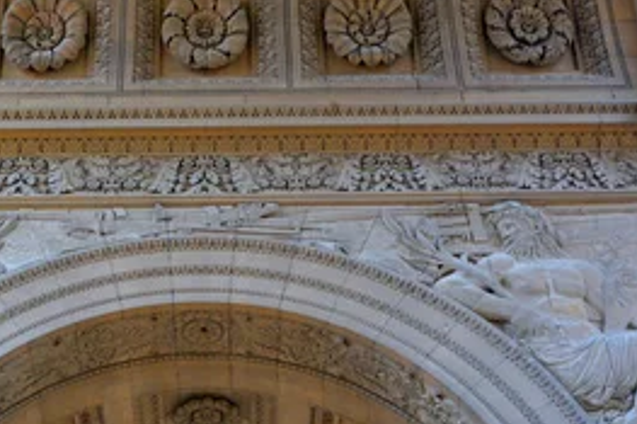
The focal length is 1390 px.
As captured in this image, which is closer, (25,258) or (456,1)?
(25,258)

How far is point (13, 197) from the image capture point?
461 inches

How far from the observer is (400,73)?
13117mm

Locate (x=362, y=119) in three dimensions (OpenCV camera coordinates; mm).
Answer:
(381, -812, 12293)

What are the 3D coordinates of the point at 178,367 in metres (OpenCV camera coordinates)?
(-1.19, 1.32, 11.80)

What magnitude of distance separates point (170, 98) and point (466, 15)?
2.97 meters

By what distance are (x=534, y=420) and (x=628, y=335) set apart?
119 cm

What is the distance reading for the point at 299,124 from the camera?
40.1ft

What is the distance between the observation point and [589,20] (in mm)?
13387

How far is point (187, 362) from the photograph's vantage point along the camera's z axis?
1178cm

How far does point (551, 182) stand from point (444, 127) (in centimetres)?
102

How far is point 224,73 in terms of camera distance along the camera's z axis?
13.0 meters

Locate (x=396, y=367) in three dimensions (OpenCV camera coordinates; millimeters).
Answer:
(598, 1211, 11086)

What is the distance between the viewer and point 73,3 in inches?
519

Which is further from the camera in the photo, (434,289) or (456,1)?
(456,1)

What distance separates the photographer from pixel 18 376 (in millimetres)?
11057

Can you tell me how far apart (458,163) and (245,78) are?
2.15 meters

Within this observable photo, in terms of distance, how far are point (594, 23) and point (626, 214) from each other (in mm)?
2168

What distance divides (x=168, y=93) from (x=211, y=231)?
1.75m

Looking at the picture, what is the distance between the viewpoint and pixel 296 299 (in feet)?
36.8
